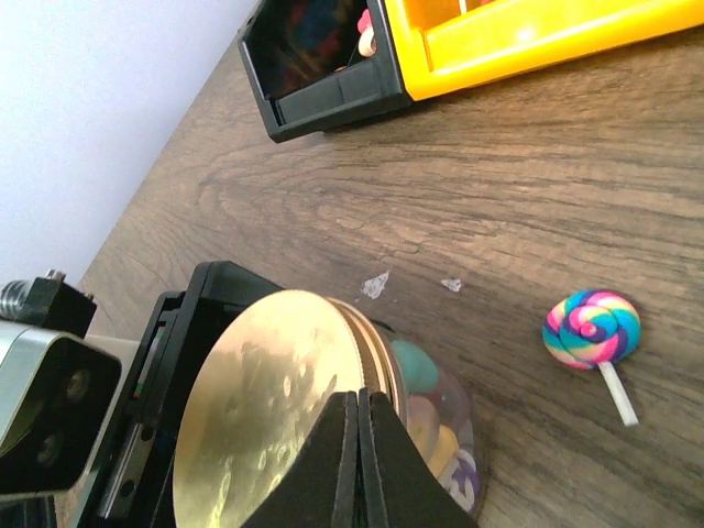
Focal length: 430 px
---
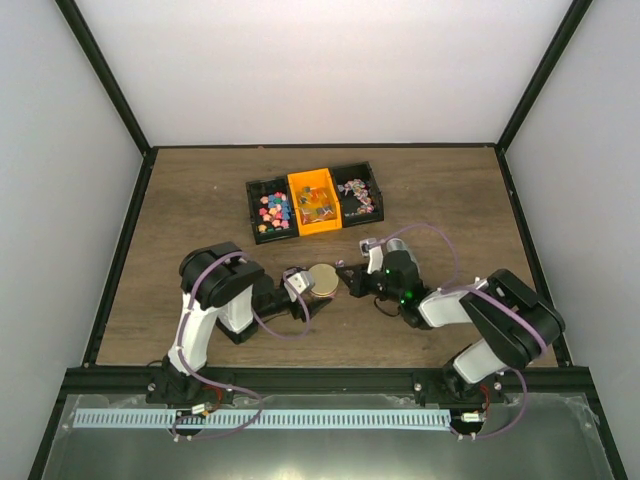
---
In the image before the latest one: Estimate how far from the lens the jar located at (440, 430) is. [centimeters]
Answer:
12.7cm.
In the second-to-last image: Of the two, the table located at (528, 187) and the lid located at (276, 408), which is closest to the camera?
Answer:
The lid.
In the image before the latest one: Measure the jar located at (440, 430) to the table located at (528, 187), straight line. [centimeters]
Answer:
10.7cm.
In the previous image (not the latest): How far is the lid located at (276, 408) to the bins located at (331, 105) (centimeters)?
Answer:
18.6cm.
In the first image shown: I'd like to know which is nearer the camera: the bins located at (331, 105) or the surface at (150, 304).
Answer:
The bins located at (331, 105).
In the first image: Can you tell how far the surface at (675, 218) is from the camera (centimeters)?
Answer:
13.6cm.
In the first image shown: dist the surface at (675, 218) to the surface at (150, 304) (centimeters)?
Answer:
37.9cm.
